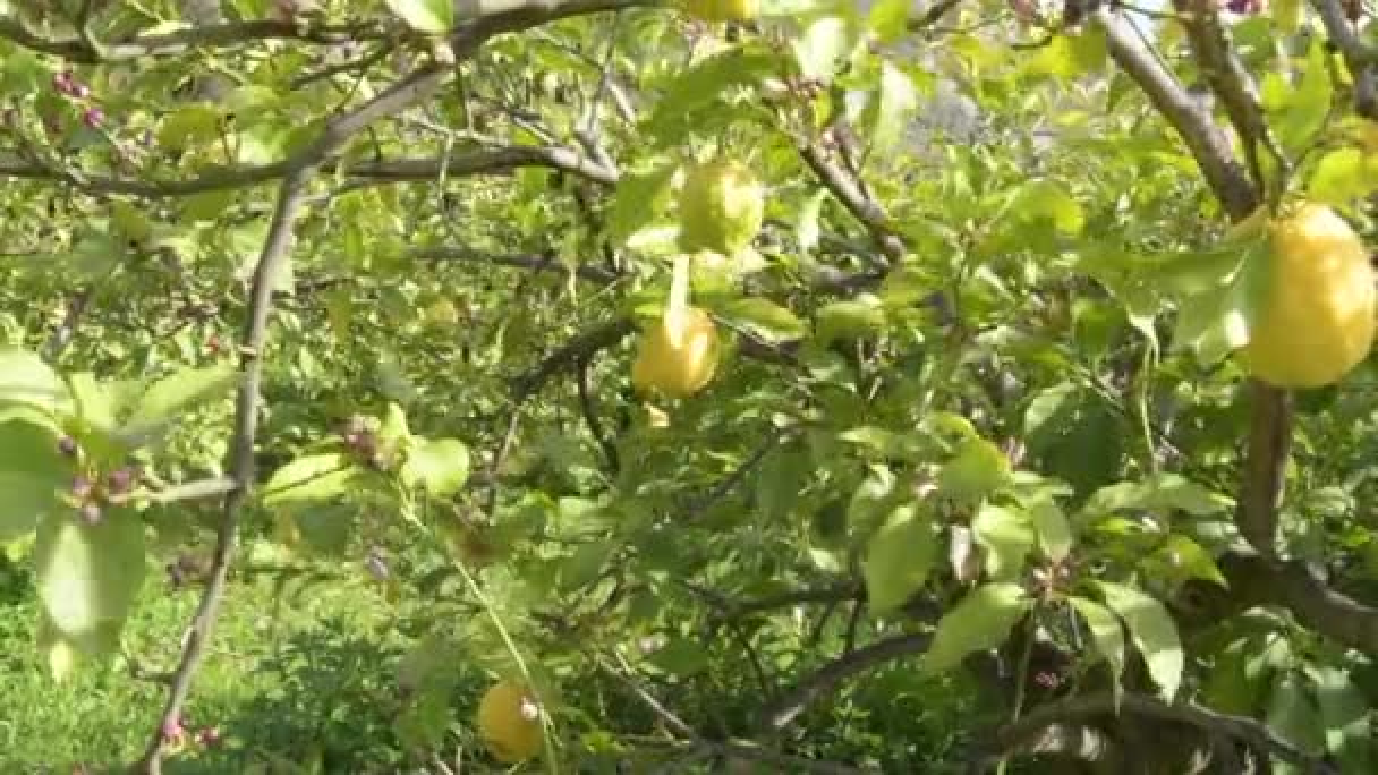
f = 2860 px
**Question:** Please compare the green leaf at (1157, 497) and the shaded leaf at (89, 569) and say which is nearer to the camera.
**Answer:** The shaded leaf.

**Question:** What's the as-the-crow-flies distance from the shaded leaf at (89, 569) to the ripe lemon at (1313, 302)? A rough figure will do.
**Answer:** 0.6 m.

**Question:** Which is nearer to the camera, would you say: the ripe lemon at (1313, 302) or point (1229, 601)?
**Answer:** The ripe lemon at (1313, 302).

**Question:** Could you estimate how far point (71, 572) is from the camera? A rough figure will do.
**Answer:** 1.2 m.

**Question:** Depth to point (1324, 191), please. A rough figure will do.
**Answer:** 1.3 m.

**Question:** Estimate how far from the lens point (687, 341) is. A rough figure will do.
**Answer:** 1.6 m.

